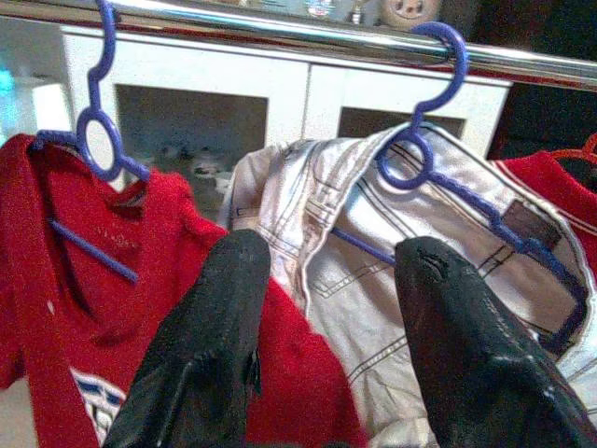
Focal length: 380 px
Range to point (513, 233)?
0.252 meters

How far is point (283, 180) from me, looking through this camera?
0.307 meters

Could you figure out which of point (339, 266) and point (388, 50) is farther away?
Point (339, 266)

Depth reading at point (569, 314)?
0.240 meters

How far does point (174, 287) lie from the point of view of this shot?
0.229 meters

